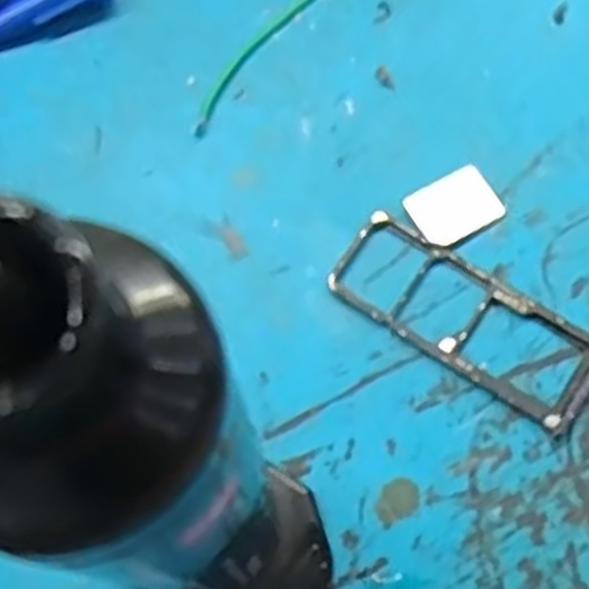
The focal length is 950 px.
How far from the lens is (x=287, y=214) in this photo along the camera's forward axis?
0.453 feet

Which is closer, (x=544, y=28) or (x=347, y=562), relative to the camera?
(x=347, y=562)

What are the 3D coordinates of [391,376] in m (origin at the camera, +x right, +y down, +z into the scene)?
(0.013, 0.011, 0.130)

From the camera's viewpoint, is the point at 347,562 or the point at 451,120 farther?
the point at 451,120

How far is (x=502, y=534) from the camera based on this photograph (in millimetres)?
122

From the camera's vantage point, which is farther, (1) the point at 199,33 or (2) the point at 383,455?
(1) the point at 199,33

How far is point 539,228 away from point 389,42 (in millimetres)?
37

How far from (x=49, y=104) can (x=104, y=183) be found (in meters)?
0.02

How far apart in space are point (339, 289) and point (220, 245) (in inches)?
0.74

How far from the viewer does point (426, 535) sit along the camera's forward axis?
0.12m

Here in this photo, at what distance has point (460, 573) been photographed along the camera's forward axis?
0.12 metres

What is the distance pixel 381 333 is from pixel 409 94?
0.126 feet

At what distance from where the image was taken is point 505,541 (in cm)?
12.2

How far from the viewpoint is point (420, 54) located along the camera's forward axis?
14.7cm

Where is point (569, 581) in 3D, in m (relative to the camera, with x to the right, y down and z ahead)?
(0.035, 0.037, 0.120)

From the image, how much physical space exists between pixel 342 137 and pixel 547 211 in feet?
0.10

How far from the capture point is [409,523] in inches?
4.84

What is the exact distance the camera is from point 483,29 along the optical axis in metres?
0.15

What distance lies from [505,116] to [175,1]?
0.05 metres

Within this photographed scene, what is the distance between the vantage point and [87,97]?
14.4 centimetres

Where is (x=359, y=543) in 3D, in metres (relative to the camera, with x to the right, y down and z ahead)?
(0.008, 0.032, 0.122)
